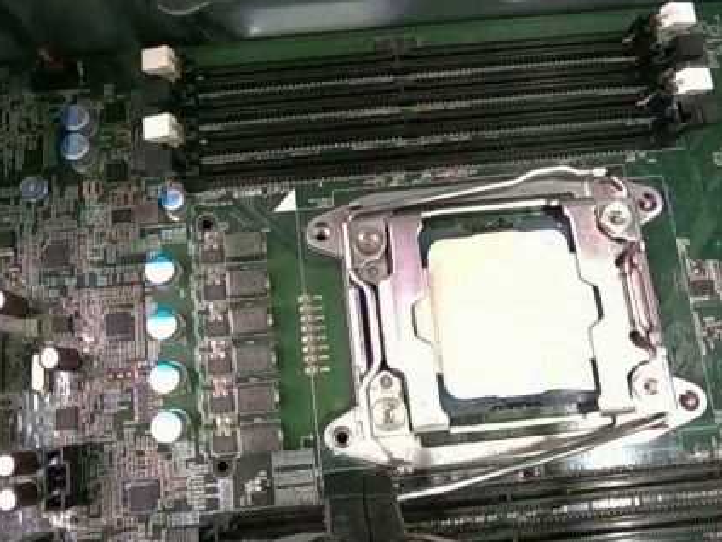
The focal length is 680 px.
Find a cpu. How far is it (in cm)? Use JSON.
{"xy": [511, 316], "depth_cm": 17.8}
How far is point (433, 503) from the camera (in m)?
0.173
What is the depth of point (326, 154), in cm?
19.5
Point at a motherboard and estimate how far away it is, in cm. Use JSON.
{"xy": [82, 386], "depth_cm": 18.2}
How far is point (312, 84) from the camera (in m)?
0.201
